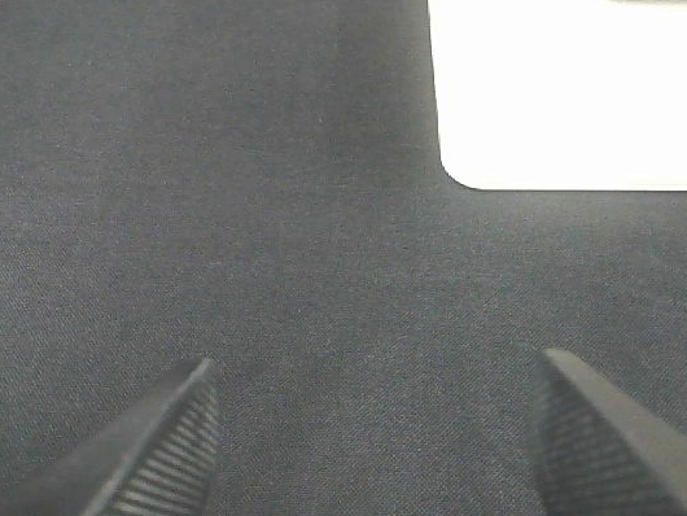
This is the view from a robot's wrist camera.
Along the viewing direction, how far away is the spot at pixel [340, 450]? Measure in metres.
0.381 m.
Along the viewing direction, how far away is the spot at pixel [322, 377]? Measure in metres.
0.409 m.
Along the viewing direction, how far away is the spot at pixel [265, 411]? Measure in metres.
0.397 m.
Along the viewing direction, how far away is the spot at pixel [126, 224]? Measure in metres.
0.487 m.
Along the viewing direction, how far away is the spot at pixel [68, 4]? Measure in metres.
0.663 m.
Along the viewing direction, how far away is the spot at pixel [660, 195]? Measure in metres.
0.489 m.
